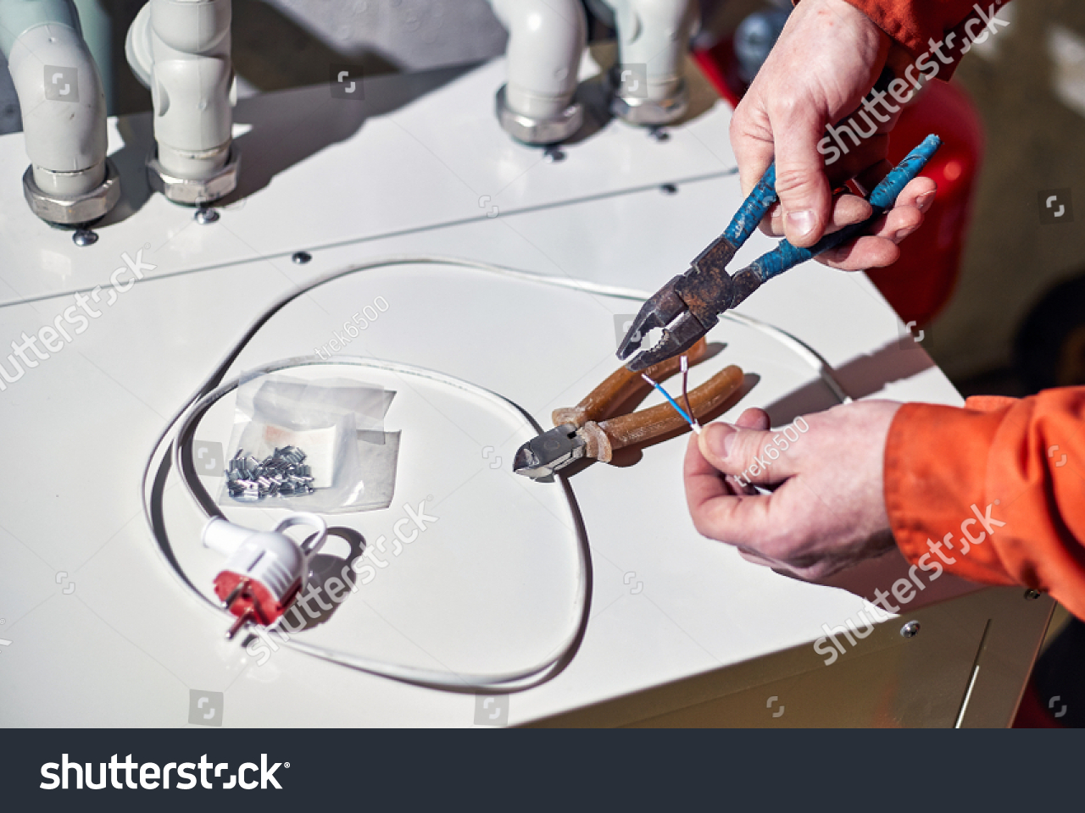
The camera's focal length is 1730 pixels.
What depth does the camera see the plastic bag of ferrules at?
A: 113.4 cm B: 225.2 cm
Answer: A
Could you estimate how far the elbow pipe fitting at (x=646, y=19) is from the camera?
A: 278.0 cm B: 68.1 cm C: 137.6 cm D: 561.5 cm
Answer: C
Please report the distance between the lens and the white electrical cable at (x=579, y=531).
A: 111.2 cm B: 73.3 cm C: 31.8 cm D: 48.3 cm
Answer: A
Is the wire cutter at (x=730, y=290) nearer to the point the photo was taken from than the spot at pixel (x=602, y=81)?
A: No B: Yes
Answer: B
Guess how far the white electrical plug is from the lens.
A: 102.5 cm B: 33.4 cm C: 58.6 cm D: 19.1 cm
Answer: A
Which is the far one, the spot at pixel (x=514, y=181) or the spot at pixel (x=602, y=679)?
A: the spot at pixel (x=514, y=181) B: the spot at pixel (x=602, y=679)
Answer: A
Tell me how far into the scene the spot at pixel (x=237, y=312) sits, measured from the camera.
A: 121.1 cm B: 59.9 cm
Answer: A
